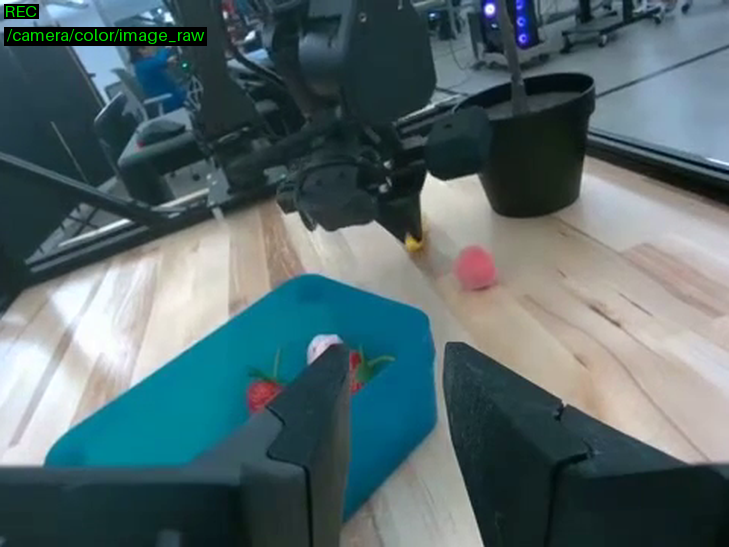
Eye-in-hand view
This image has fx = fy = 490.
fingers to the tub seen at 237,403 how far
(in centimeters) The separation between the fingertips and the tub seen at 237,403 measures 23.6cm.
